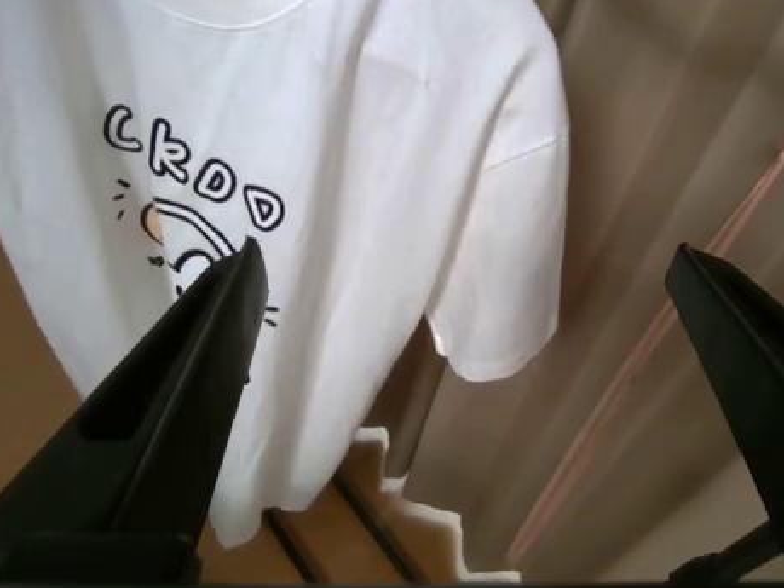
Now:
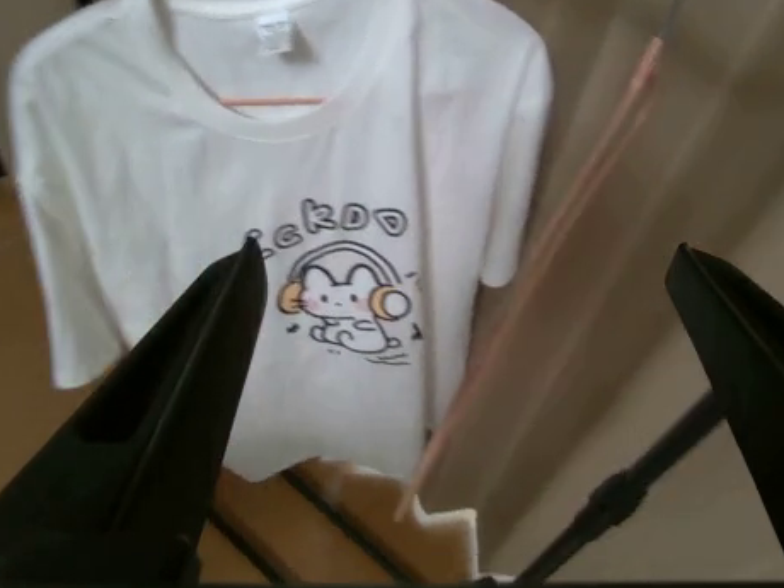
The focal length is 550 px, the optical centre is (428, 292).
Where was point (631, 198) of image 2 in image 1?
[764, 274]
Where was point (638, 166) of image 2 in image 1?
[776, 241]
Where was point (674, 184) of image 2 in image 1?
out of view
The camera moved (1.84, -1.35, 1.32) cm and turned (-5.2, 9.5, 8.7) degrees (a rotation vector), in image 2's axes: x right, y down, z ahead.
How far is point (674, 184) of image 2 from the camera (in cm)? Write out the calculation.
Match in image 1: out of view, so can't triangulate
Depth by eye ≈ 49.1 cm
